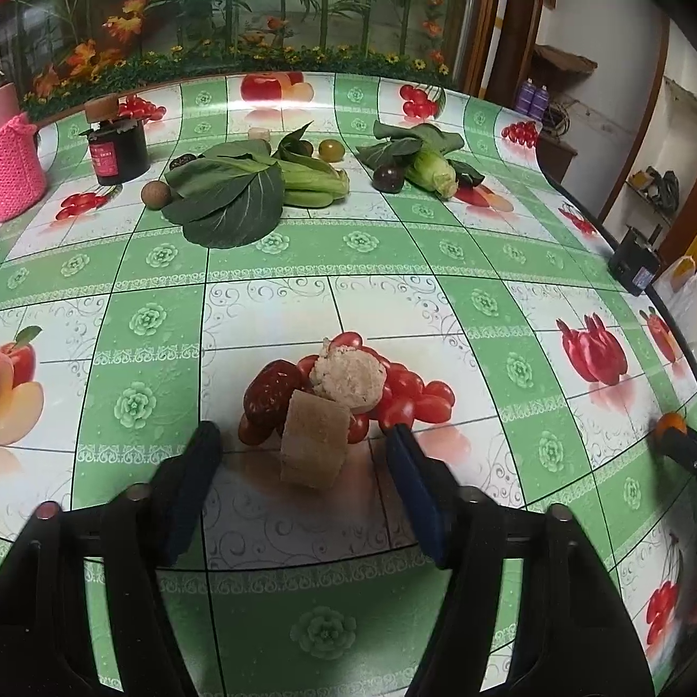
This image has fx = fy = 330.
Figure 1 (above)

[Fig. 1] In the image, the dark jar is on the left.
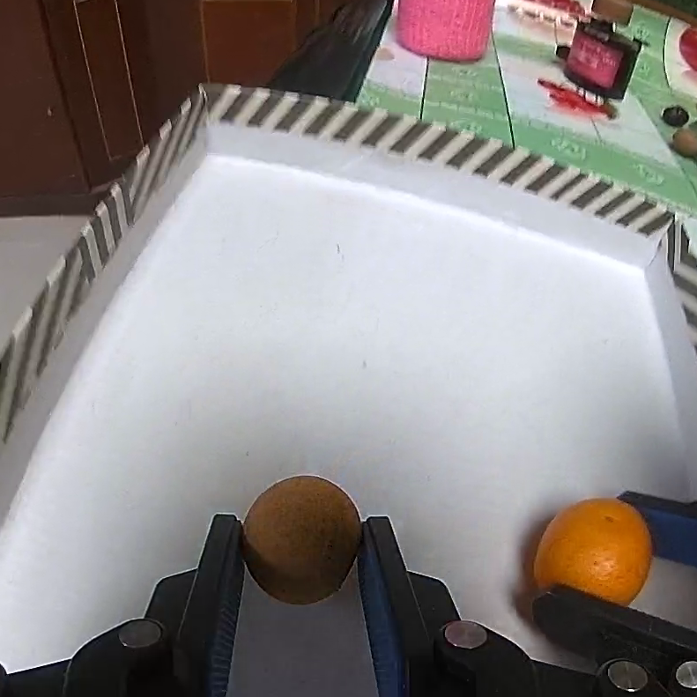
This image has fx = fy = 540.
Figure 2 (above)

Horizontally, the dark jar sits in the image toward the right.
